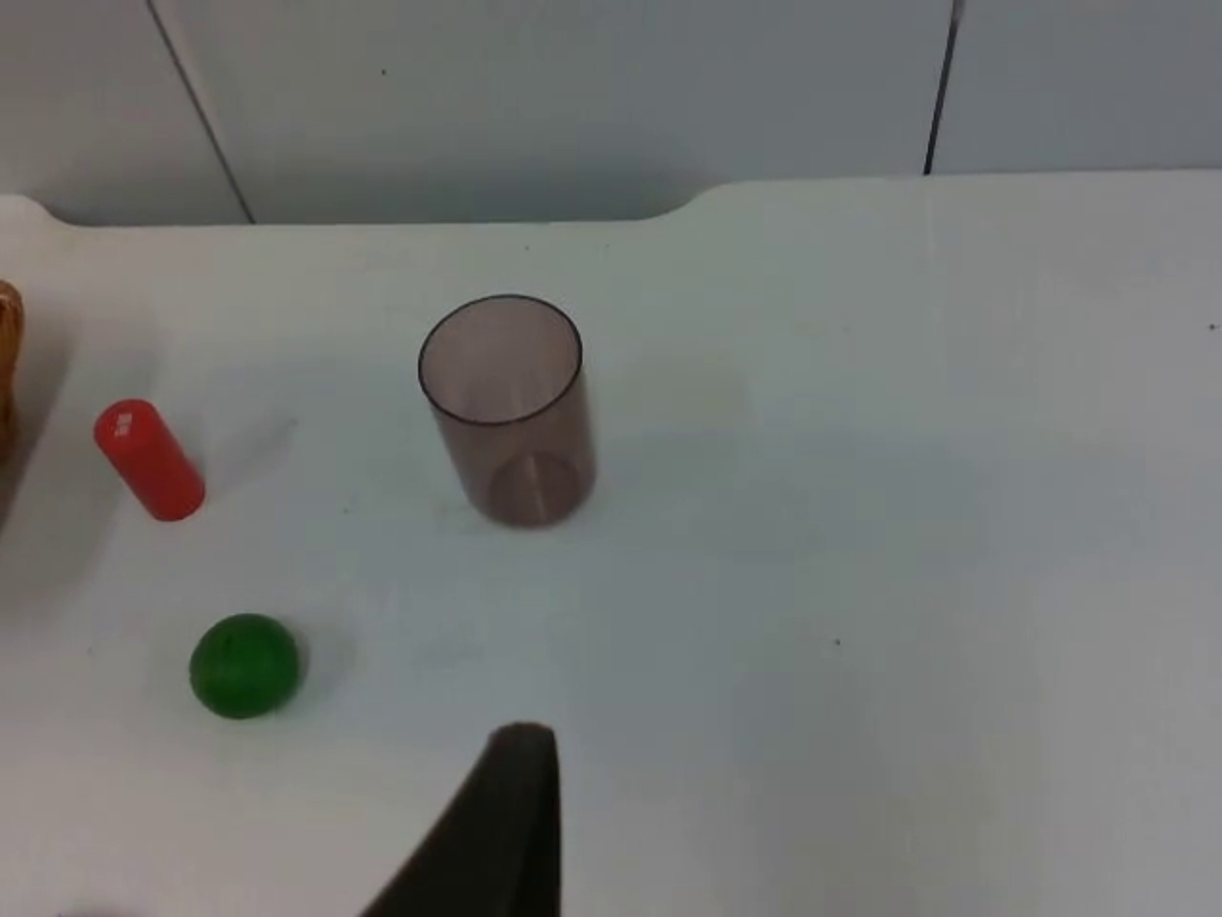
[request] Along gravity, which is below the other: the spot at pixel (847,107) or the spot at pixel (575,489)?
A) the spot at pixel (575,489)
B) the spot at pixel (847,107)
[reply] A
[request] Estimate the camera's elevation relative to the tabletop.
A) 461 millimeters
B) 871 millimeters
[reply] A
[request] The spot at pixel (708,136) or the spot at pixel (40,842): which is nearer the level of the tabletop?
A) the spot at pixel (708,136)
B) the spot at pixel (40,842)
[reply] B
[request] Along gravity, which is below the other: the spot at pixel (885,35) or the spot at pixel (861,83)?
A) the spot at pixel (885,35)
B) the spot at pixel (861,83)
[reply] B
